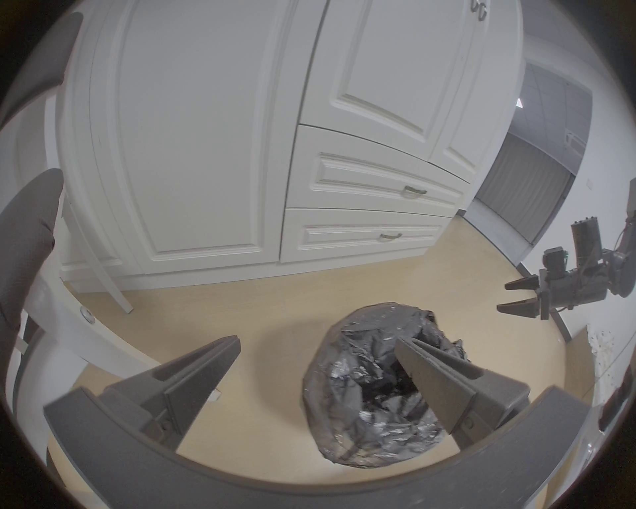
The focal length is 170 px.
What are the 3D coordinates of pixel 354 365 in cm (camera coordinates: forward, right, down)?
(18.4, 4.5, 13.4)

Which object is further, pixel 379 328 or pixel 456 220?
pixel 456 220

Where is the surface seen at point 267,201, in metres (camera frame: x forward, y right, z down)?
(0.358, -0.109, -0.117)

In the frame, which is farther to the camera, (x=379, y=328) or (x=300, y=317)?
(x=300, y=317)

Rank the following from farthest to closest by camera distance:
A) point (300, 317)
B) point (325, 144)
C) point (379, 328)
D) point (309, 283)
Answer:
1. point (309, 283)
2. point (300, 317)
3. point (325, 144)
4. point (379, 328)

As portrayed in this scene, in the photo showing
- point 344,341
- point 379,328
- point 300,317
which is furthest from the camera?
point 300,317

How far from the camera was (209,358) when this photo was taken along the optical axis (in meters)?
0.065

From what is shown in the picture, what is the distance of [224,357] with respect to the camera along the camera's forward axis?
7.6 cm

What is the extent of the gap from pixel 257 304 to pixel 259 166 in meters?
0.370

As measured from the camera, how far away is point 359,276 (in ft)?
2.146

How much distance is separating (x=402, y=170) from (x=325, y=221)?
26.1cm

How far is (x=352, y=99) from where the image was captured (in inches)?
10.06

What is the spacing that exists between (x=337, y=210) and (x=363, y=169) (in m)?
0.125

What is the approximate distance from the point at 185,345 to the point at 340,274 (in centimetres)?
54.2

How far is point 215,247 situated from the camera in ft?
1.291

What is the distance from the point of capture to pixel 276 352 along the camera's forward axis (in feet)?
1.290

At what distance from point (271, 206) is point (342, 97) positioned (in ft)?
0.880

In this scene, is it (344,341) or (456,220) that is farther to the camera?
(456,220)

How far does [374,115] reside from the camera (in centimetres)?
28.8

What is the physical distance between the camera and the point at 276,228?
1.373ft

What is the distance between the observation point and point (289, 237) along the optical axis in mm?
456

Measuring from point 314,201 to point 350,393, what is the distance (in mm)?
376

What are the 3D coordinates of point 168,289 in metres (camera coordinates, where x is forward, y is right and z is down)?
(0.426, -0.462, 0.108)
